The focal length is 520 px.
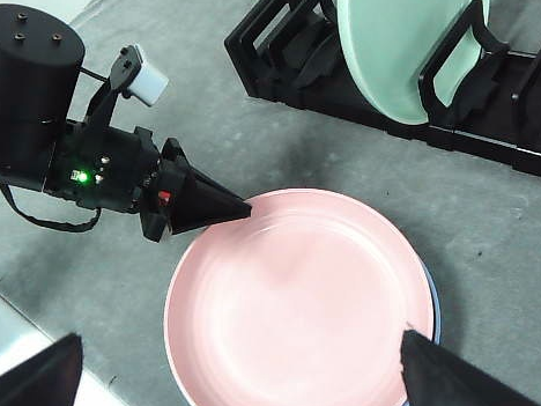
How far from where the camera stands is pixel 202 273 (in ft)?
1.478

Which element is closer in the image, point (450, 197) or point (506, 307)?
point (506, 307)

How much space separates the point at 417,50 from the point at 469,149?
101 mm

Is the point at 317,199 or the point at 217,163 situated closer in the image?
the point at 317,199

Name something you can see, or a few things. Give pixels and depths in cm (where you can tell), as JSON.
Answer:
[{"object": "pink plate", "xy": [303, 317], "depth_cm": 42.7}, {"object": "rack", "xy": [511, 122]}]

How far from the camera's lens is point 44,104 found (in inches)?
12.65

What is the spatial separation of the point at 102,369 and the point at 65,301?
0.332ft

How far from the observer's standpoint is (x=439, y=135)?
47.9cm

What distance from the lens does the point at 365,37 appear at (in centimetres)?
42.0

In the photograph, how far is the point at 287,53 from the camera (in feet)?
1.907

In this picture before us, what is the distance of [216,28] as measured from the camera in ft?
2.404

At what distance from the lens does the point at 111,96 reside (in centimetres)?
35.4

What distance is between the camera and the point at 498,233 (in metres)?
0.424

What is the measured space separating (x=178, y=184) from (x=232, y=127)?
0.226m

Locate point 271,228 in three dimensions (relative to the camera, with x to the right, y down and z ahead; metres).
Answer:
(0.000, 0.023, 0.461)

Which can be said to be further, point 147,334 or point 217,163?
point 217,163

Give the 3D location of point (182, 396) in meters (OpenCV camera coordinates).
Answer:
(-0.075, 0.163, 0.432)

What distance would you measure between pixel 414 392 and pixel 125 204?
311mm
